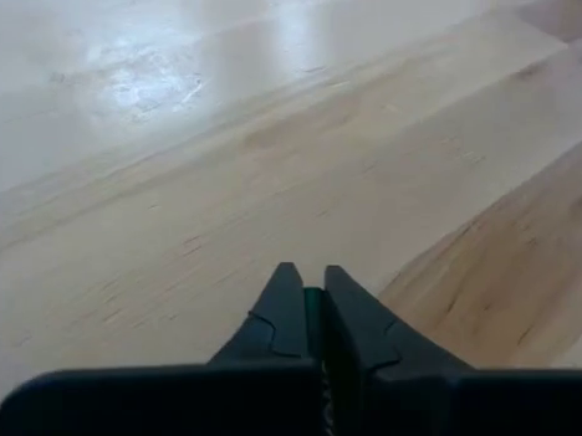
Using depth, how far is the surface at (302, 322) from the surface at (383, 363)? The distance is about 1.8 centimeters.
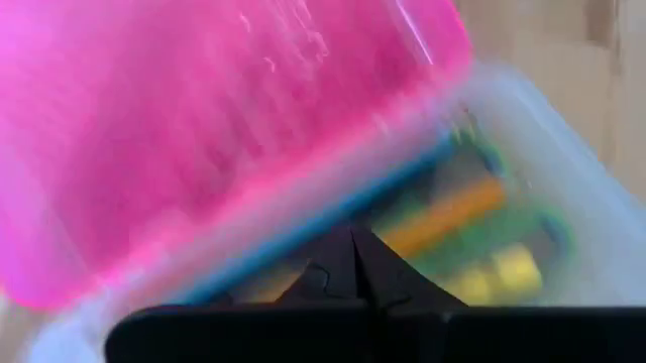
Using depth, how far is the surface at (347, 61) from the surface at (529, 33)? The distance is about 10.5 centimeters.
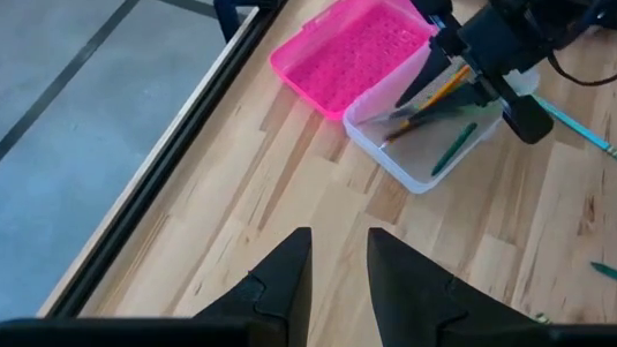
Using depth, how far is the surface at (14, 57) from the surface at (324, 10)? The distance is about 188.6 centimeters.
